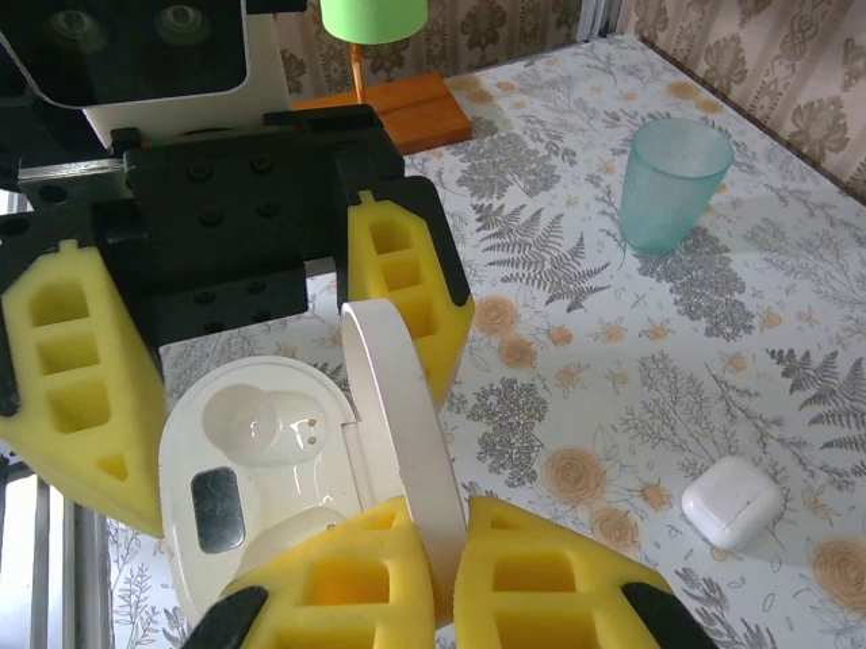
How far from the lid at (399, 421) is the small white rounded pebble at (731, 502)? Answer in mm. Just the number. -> 327
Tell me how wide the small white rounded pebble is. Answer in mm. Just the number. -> 58
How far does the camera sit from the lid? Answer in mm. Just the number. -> 80
